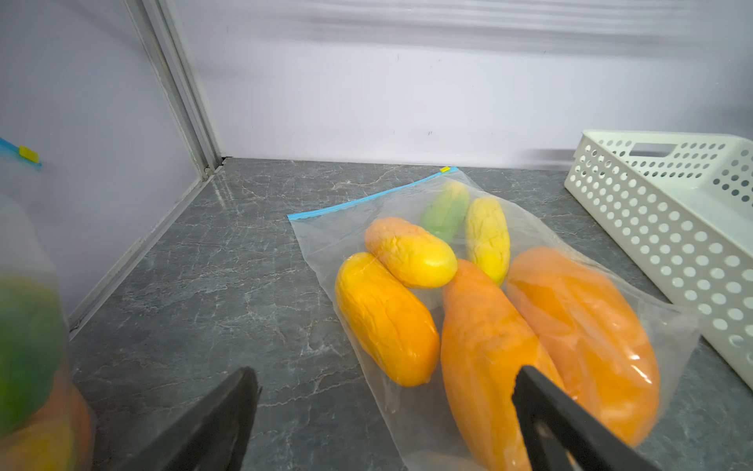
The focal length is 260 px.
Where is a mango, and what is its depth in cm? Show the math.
Location: (390, 322)
Endpoints: (340, 268), (433, 370)
Span in pixels = sqrt((433 - 340)^2 + (370 - 268)^2) = 138 px
True span: about 10.9 cm
Distance = focal length * true span / span in pixels = 260 * 10.9 / 138 = 20.5 cm
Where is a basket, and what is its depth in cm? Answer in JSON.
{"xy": [673, 203], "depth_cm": 26.9}
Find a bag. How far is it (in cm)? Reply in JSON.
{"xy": [563, 324], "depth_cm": 17.4}
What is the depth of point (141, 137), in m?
0.361
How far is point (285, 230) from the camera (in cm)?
33.9
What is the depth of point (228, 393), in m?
0.078
